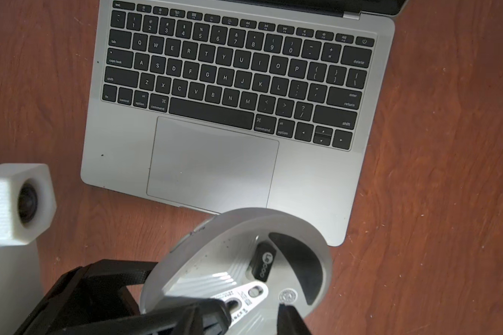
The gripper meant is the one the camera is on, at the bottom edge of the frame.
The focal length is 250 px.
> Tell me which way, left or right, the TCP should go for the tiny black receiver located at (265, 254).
The tiny black receiver located at (265, 254)? right.
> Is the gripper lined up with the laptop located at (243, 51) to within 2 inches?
No
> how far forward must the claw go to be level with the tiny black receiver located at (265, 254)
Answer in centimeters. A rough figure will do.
Close to 4 centimeters.
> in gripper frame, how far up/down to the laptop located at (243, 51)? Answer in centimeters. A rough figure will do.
Move the gripper 8 centimeters up.
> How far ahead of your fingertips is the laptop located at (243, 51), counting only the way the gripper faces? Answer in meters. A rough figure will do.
0.23 meters forward.
